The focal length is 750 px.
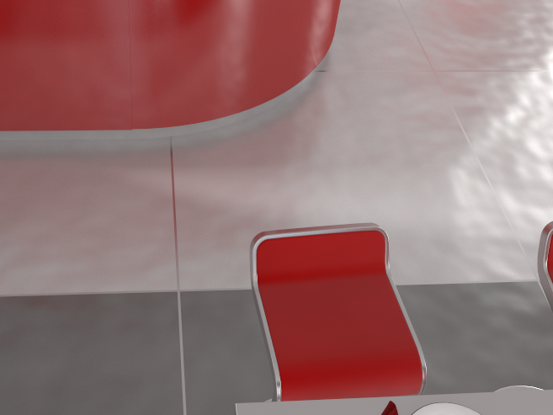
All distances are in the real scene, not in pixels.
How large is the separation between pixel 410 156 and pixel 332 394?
1.98 meters

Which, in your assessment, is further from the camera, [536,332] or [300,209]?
[300,209]

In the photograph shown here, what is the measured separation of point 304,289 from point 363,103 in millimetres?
2070

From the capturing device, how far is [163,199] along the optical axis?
3.32 meters

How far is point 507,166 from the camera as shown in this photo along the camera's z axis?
374 cm

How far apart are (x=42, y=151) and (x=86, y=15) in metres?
0.75

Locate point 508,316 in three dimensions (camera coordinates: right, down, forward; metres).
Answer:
(0.92, 0.43, 3.08)

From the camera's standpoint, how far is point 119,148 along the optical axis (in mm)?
3522

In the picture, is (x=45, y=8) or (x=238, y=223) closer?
(x=45, y=8)

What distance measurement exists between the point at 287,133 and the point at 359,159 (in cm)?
38

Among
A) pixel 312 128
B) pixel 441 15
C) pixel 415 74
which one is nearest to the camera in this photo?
pixel 312 128

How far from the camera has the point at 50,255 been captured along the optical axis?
9.91 ft

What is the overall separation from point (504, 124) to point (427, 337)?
1.51 metres

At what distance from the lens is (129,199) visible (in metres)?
3.29

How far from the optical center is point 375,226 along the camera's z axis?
7.03 feet

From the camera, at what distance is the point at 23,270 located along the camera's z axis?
9.68ft

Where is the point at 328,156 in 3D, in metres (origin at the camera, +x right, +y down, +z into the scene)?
(0.25, -0.25, 3.64)

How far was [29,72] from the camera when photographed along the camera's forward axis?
10.4 feet

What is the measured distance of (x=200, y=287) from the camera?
2997 millimetres

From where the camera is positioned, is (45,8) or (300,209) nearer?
(45,8)

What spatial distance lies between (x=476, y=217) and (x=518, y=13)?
1.96 metres

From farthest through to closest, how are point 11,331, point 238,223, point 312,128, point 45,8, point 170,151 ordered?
point 312,128 → point 170,151 → point 238,223 → point 45,8 → point 11,331

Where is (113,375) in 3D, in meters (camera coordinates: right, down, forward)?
(-0.59, 0.60, 2.67)
